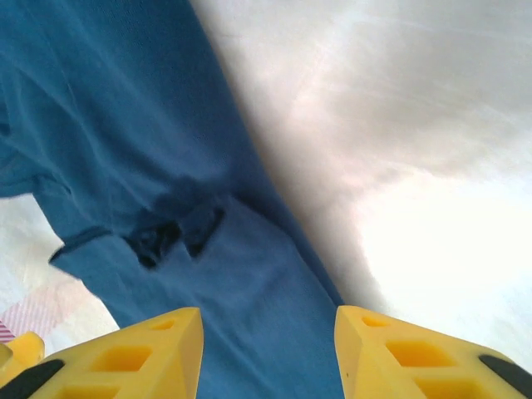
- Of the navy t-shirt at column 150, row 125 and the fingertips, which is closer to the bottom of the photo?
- the fingertips
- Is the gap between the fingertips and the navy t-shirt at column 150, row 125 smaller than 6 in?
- yes
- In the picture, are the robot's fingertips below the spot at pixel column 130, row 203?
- yes
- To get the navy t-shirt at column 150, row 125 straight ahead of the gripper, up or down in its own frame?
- up
